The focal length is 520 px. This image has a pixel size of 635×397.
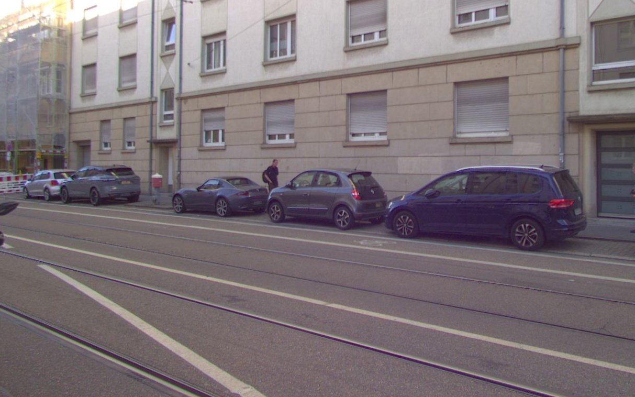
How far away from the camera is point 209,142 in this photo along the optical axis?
23.6 meters

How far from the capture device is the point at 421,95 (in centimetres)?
1600

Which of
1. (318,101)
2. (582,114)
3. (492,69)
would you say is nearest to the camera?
(582,114)

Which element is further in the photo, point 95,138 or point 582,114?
point 95,138

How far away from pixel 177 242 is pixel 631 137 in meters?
11.1

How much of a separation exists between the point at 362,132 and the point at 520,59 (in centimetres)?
580

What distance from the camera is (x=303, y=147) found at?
63.5ft

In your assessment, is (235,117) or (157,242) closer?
(157,242)

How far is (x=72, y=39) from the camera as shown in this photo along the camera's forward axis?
31.5 metres

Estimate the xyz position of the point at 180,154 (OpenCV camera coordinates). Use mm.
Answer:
(-6305, -2010, 24413)

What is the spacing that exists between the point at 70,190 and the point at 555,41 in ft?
65.4

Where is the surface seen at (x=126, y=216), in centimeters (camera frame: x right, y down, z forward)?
(-639, 54, 1798)

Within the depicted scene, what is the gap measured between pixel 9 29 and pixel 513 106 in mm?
31972

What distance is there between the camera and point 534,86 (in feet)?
44.9

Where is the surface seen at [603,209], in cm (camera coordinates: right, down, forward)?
(738, 27, 1321)

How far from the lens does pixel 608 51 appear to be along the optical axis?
1538 centimetres

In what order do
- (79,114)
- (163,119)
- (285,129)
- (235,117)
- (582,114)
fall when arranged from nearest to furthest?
1. (582,114)
2. (285,129)
3. (235,117)
4. (163,119)
5. (79,114)

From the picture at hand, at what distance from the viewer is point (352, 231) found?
13.4 meters

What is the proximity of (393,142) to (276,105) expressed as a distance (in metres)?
5.78

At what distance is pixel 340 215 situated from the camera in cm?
1346

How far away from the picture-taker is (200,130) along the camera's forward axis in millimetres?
23541

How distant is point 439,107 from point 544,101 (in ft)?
10.3

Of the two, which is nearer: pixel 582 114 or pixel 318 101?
pixel 582 114
